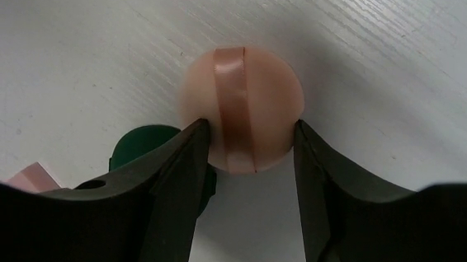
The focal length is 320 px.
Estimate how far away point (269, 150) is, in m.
0.14
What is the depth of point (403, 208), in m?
0.04
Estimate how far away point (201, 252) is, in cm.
17.3
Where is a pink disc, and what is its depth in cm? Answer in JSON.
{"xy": [244, 90], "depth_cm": 13.4}
